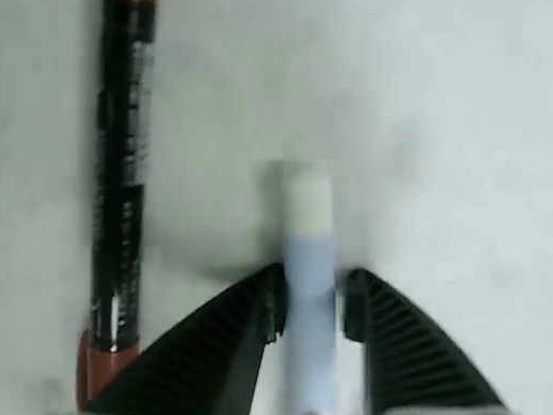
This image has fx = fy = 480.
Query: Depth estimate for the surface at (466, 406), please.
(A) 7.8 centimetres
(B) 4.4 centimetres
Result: (A)
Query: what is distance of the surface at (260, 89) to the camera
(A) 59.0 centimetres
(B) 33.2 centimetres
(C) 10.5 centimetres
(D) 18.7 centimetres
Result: (C)
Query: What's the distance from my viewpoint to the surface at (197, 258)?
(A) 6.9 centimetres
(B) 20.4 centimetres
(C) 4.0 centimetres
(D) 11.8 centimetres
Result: (D)
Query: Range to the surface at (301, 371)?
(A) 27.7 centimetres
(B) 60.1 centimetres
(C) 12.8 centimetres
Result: (C)
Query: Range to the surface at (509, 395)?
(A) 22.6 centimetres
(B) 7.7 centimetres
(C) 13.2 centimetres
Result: (C)
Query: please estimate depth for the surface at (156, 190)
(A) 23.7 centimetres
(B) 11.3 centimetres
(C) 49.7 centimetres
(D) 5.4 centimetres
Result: (B)
